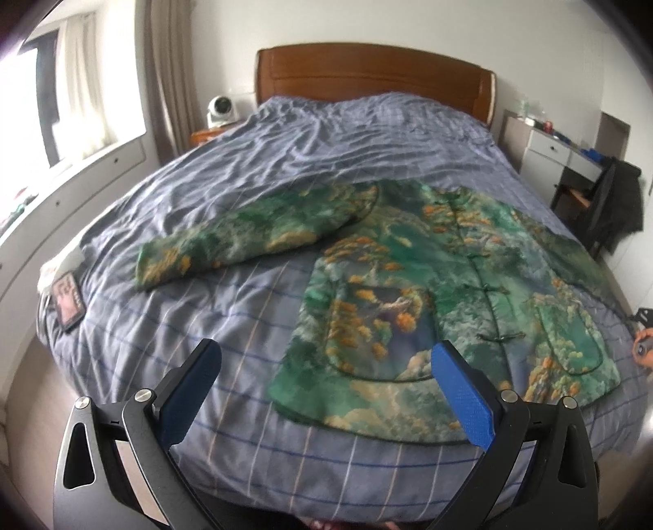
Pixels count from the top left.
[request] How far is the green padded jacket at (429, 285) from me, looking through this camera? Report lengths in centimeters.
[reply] 33.8 centimetres
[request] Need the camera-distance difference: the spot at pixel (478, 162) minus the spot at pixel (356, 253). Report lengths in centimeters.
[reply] 50.1 centimetres
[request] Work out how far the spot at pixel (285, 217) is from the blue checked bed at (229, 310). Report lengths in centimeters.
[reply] 20.3 centimetres
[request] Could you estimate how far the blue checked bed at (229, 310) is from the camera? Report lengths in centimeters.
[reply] 33.3 centimetres
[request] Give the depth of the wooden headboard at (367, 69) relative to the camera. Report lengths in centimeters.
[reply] 137.4 centimetres
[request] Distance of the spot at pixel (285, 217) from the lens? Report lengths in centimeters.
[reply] 45.4 centimetres
